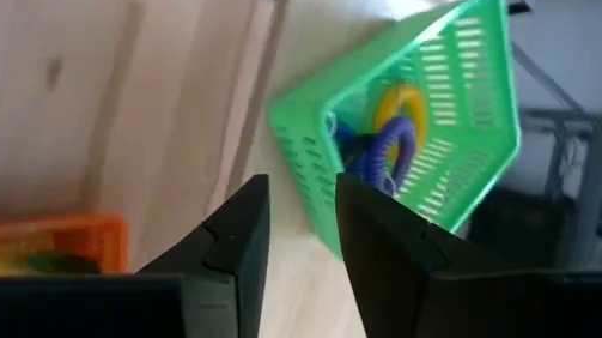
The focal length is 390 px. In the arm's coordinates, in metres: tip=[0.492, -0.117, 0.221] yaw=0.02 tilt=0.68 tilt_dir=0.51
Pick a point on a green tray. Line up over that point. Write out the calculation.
Green tray: pixel (442, 53)
Where the gripper would land: (112, 140)
Error right in the picture: about 0.173 m
Error up in the picture: about 0.063 m
Picture right, in the arm's axes = (cos(yaw), sin(yaw)) = (cos(0.02), sin(0.02)) = (1.000, 0.020)
Picture up, in the arm's axes = (-sin(yaw), cos(yaw)) = (-0.020, 1.000)
Move = error right * picture right + error up * picture up = 0.173 * (1.000, 0.020) + 0.063 * (-0.020, 1.000) = (0.172, 0.066) m
Target = tip + move = (0.492, -0.117) + (0.172, 0.066) = (0.664, -0.051) m
Distance to move = sqrt(0.172^2 + 0.066^2) = 0.184 m
Lined up before the move (within 0.02 m)? 0.184 >= 0.02, so no
